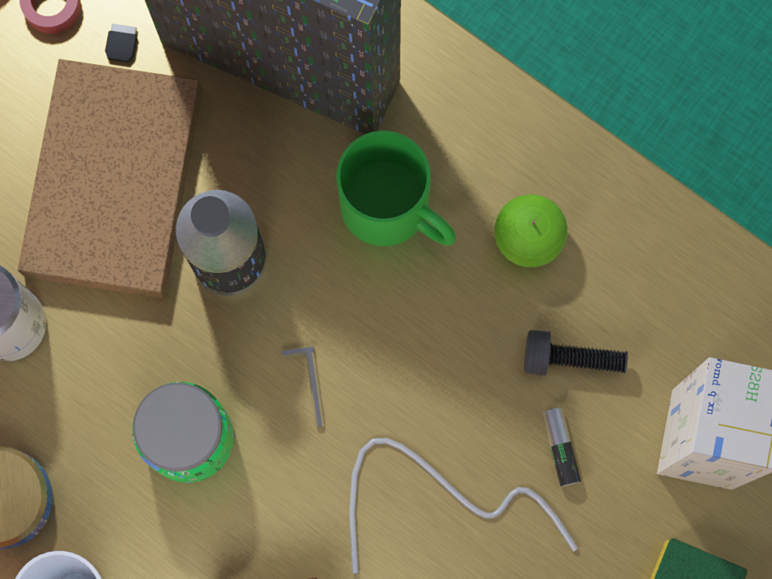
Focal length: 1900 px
grip width for the plug	0.03 m
the mug seen at [387, 191] measured width	0.08 m
direct distance the battery seen at [561, 446]–the mug seen at [387, 191]	0.27 m
the plug seen at [121, 43] ↔ the jar seen at [182, 432] distance	0.37 m
